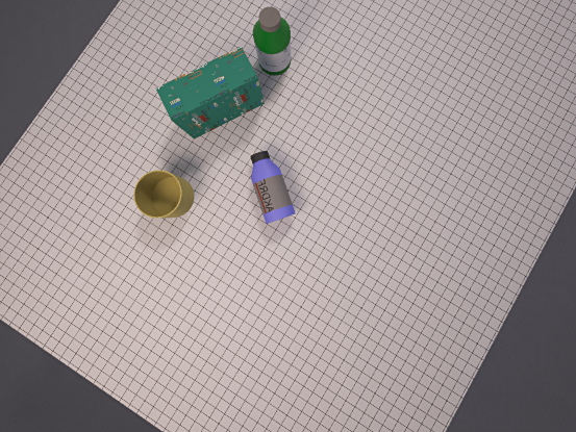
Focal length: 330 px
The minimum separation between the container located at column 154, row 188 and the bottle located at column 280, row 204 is 10.0 centimeters.
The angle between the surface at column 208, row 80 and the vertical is 90°.
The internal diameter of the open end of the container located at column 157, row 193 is 6.8 centimeters.
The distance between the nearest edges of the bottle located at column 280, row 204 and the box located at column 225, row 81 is 7.8 centimeters.
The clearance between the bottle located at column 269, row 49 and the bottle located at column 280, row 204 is 13.9 centimeters.
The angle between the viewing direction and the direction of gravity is 1°.
